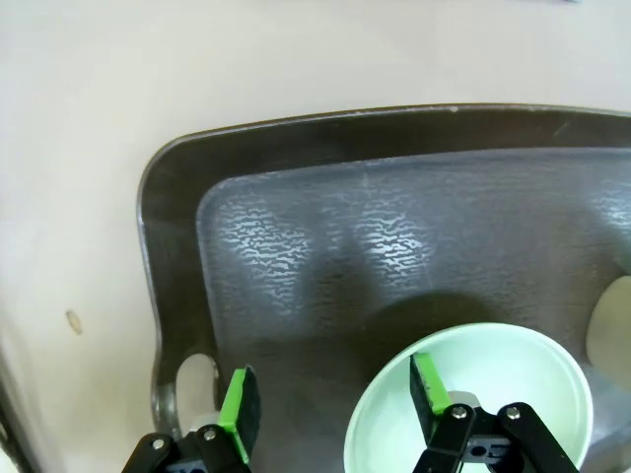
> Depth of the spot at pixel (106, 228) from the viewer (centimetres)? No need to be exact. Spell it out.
Fifteen centimetres
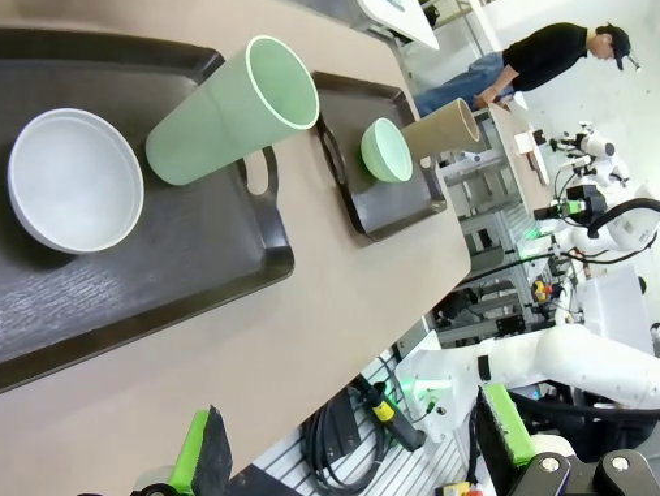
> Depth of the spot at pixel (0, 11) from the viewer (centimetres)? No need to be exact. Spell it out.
Thirty-two centimetres
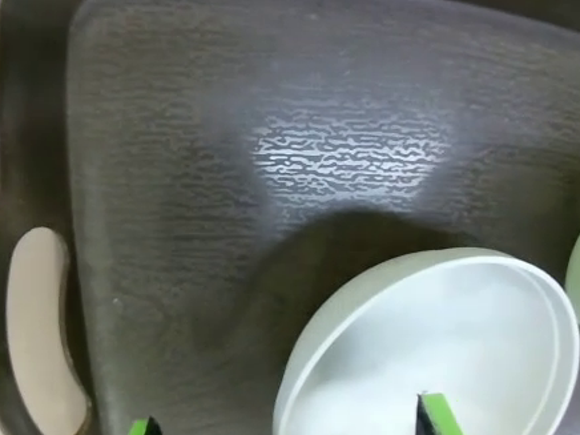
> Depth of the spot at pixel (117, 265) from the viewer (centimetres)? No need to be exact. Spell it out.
Sixteen centimetres
